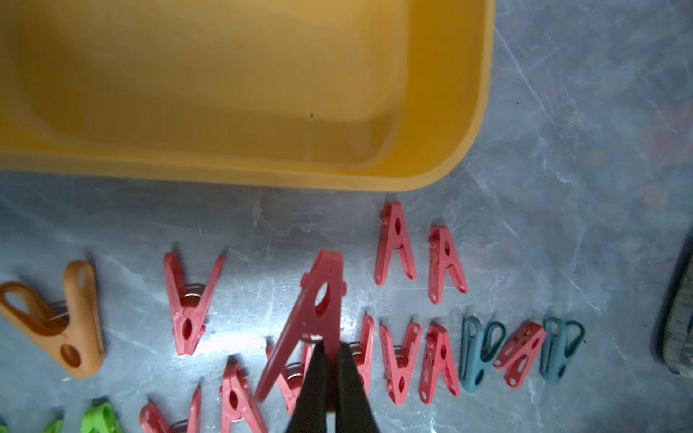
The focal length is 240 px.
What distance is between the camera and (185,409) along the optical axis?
0.15m

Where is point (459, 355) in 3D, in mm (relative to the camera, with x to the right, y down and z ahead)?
(106, 110, 206)

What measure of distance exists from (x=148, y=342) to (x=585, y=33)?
428 millimetres

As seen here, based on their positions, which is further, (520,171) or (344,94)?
(520,171)

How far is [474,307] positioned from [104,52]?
300 mm

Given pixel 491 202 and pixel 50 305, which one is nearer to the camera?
pixel 50 305

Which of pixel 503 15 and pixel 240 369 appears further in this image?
pixel 503 15

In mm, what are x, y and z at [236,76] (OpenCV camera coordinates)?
(-60, -80, 147)

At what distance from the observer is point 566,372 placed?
0.24m

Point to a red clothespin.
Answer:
(318,296)

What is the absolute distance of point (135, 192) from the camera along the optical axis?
13.8cm

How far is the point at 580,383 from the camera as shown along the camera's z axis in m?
0.25

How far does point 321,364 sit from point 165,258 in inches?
4.47

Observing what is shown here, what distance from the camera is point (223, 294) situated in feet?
0.50

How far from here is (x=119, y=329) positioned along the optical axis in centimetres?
14.0

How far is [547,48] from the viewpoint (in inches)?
8.56

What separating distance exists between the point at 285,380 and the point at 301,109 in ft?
0.54

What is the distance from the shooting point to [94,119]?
0.13m
